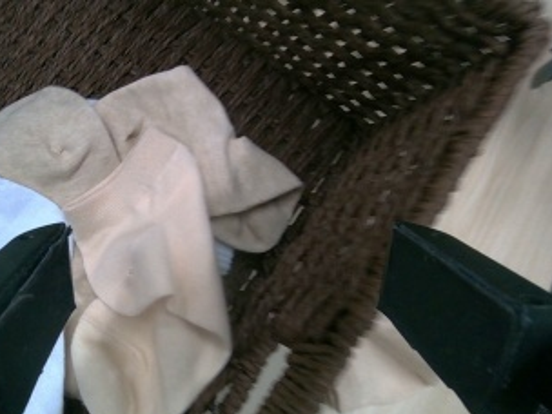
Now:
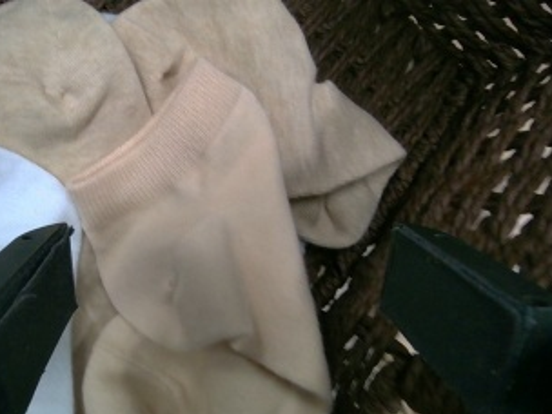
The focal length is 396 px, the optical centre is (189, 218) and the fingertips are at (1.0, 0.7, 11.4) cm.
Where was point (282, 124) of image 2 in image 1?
[207, 166]
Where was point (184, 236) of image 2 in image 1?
[138, 239]
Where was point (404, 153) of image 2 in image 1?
[300, 183]
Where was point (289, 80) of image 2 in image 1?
[211, 138]
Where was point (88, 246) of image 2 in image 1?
[77, 251]
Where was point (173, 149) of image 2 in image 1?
[132, 184]
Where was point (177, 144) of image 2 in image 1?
[134, 180]
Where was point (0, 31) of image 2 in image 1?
[23, 114]
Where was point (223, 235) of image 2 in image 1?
[163, 237]
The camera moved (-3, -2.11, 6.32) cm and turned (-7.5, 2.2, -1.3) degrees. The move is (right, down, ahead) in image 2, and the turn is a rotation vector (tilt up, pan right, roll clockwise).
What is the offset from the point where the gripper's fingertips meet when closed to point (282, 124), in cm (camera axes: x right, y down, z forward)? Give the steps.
Same point in image 1: (207, 166)
Lens distortion: small
Without the rotation = (207, 166) rotated by (7.5, -2.2, 1.3) degrees = (194, 112)
Disparity in x = 194 - 282 = -88 px
Pixels from centre = 194 - 189 = 5 px
Depth = (focal length · move right - pixels from centre · move ahead) / disparity = (396 · (-3) - 5 · 6.32) / (-88) = (-1188 - 31.6) / (-88) = -1219.6 / (-88) = 13.9 cm
Right of the camera = (x - centre x) · depth / focal length = (282 - 189) · 13.9 / 396 = 3.3 cm
Down from the camera = (y - centre y) · depth / focal length = (124 - 218) · 13.9 / 396 = -3.3 cm
Offset = (right, down, depth) - fingertips = (3.3, -3.3, 13.9) - (1.0, 0.7, 11.4) = (2.3, -4.0, 2.5) cm
Would the fingertips close on that exact spot? no
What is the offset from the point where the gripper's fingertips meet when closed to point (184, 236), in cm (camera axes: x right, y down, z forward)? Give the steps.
Same point in image 1: (138, 239)
Lens distortion: small
Without the rotation = (138, 239) rotated by (7.5, -2.2, 1.3) degrees = (122, 186)
Disparity in x = 122 - 184 = -62 px
Pixels from centre = 122 - 189 = -67 px
Depth = (focal length · move right - pixels from centre · move ahead) / disparity = (396 · (-3) - (-67) · 6.32) / (-62) = (-1188 - (-423.44)) / (-62) = -764.56 / (-62) = 12.3 cm
Right of the camera = (x - centre x) · depth / focal length = (184 - 189) · 12.3 / 396 = -0.2 cm
Down from the camera = (y - centre y) · depth / focal length = (236 - 218) · 12.3 / 396 = 0.6 cm
Offset = (right, down, depth) - fingertips = (-0.2, 0.6, 12.3) - (1.0, 0.7, 11.4) = (-1.2, -0.1, 0.9) cm
Would the fingertips close on that exact spot? maybe
